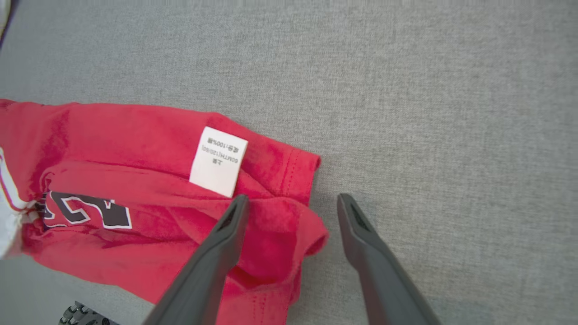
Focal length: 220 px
- distance camera to the spot at pixel (42, 201): 19.6 cm
- lens-to-white care label at (219, 161) distance: 11.5 cm
- the spot at pixel (348, 47) distance from viewpoint: 13.3 cm
- front-most of the spot at pixel (388, 263), the spot at pixel (163, 78): the spot at pixel (388, 263)
- depth of the spot at pixel (474, 200): 10.9 cm
